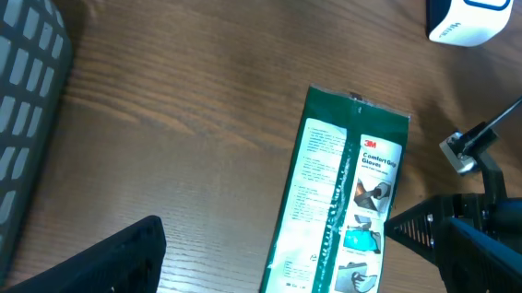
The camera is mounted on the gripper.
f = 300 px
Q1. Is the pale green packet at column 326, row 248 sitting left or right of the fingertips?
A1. right

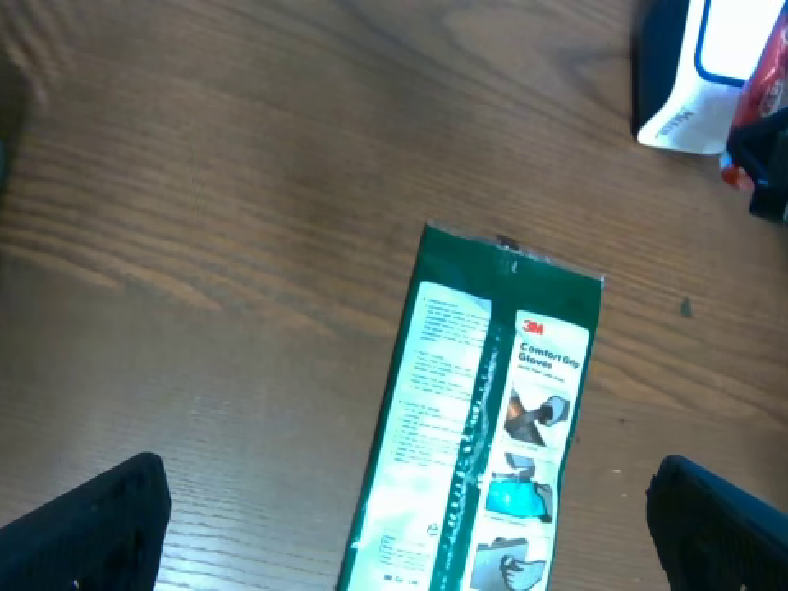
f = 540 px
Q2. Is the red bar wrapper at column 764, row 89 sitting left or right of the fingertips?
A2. right

